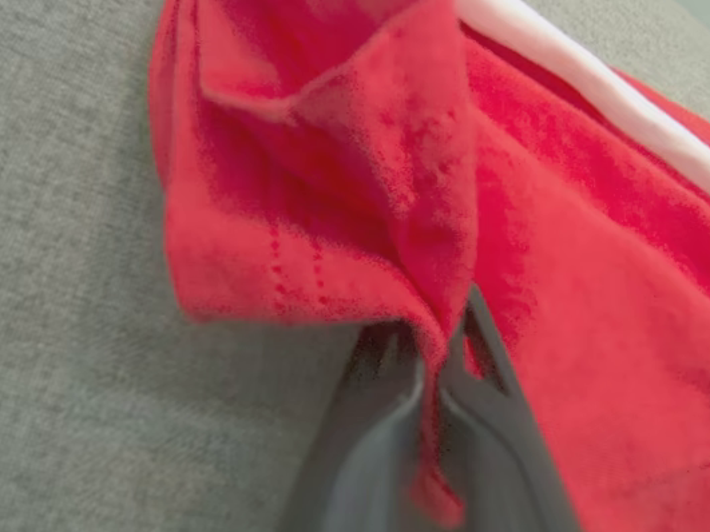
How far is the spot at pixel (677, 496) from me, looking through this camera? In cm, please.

13.0 cm

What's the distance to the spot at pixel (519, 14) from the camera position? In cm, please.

15.7 cm

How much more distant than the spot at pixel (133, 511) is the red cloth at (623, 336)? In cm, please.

2.8 cm

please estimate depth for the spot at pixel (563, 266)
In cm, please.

12.7 cm

